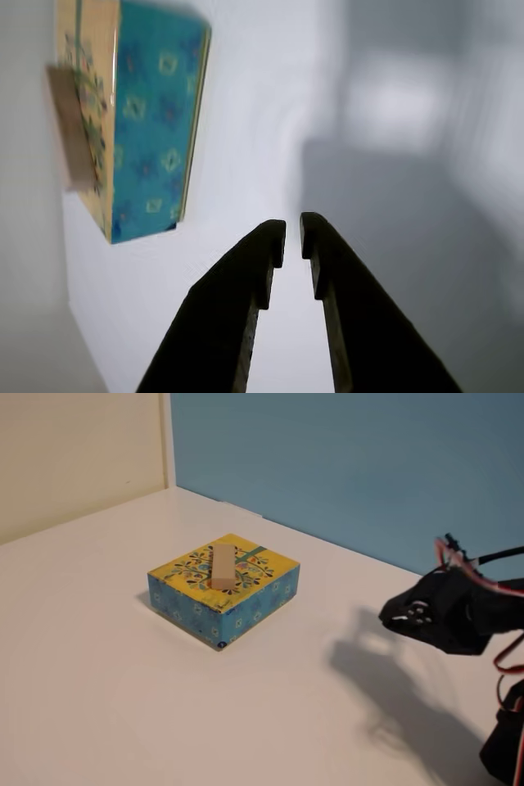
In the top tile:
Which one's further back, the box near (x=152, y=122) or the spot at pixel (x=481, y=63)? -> The box near (x=152, y=122)
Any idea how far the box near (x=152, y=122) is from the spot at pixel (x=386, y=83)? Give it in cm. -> 12 centimetres
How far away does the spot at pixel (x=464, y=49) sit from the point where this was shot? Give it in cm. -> 14 centimetres
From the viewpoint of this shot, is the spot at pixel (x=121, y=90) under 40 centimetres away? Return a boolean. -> True
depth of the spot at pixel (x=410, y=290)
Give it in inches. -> 6 inches
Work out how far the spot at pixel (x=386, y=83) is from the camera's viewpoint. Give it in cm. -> 17 centimetres
